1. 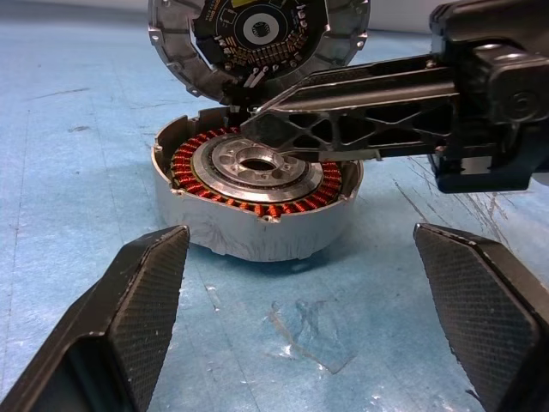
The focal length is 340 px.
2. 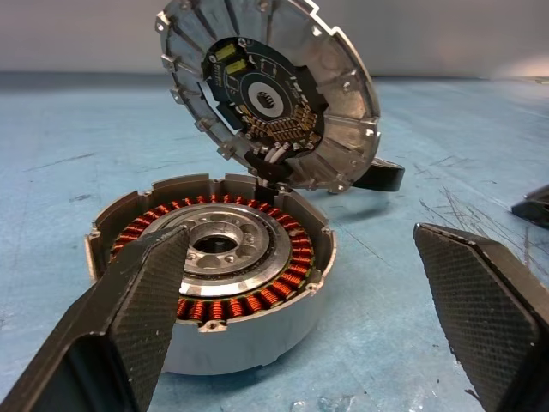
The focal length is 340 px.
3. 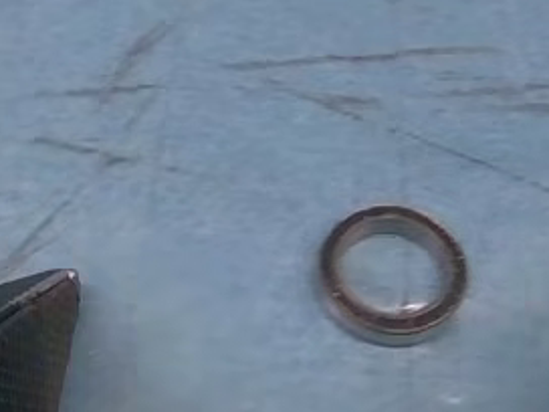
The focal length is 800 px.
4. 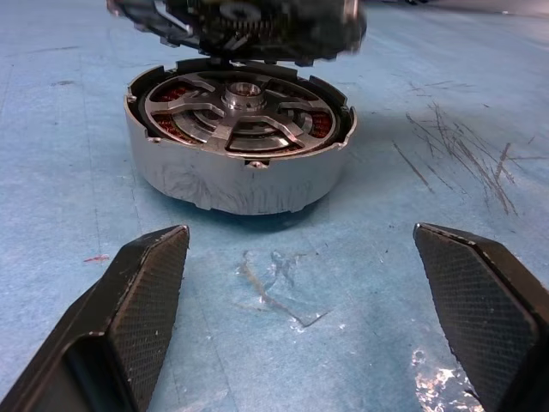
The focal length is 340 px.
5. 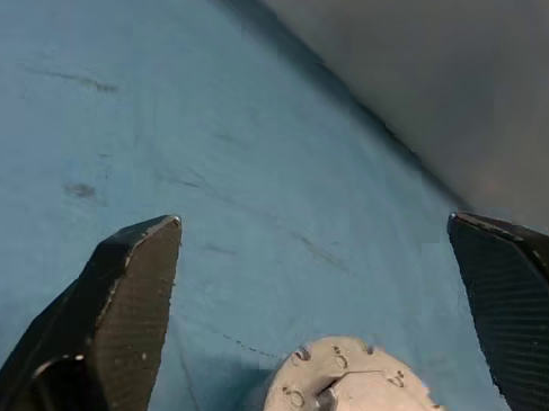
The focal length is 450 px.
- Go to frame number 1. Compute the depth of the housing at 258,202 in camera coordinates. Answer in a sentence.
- The photo places the housing at 258,202 at a depth of 13.8 cm.
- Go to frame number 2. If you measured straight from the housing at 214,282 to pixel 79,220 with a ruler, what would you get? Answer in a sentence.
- The distance from the housing at 214,282 to pixel 79,220 is 11.0 cm.
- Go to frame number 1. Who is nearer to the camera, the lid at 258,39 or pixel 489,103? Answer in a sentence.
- In the depth comparison of the lid at 258,39 and pixel 489,103, the closer one is pixel 489,103.
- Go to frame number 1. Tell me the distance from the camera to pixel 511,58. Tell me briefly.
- The camera depth at pixel 511,58 is 8.5 cm.
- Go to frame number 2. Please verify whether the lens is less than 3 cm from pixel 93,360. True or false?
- false
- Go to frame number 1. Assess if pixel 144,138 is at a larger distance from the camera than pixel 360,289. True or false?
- true
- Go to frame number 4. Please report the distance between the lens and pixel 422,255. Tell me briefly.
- The range from the camera to pixel 422,255 is 10.1 cm.
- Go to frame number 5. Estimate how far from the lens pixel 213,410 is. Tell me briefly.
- Pixel 213,410 lies at roughly 17.2 cm from the camera.
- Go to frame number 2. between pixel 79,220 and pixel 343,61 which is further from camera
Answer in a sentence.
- Of pixel 79,220 and pixel 343,61, the camera is farther from pixel 79,220.
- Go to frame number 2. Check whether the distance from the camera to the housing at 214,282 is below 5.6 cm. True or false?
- false
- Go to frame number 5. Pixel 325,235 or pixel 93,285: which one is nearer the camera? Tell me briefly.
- Depth-wise, of pixel 325,235 and pixel 93,285, the nearer is pixel 93,285.
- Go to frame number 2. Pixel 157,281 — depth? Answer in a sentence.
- Relative to the camera, pixel 157,281 sits at a depth of 8.0 cm.
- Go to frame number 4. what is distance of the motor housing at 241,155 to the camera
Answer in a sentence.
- The motor housing at 241,155 is at a depth of 11.4 cm.
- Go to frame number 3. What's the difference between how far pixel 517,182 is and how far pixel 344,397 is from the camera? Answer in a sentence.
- Seen from the camera, pixel 517,182 lies further off than pixel 344,397 by about 2.1 cm.
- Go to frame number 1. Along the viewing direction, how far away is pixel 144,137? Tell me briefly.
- The camera's distance to pixel 144,137 comes out to 21.6 cm.
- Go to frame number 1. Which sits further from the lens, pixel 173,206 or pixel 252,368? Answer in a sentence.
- Between pixel 252,368 and pixel 173,206, the more distant from the lens is pixel 173,206.
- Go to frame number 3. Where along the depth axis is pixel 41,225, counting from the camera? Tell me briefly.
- Pixel 41,225 has a depth from the camera of 11.6 cm.
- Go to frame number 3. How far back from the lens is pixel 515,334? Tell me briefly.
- The photo places pixel 515,334 at a depth of 11.2 cm.
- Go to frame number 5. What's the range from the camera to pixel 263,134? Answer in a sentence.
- Seen from the camera, pixel 263,134 lies at a depth of 33.9 cm.
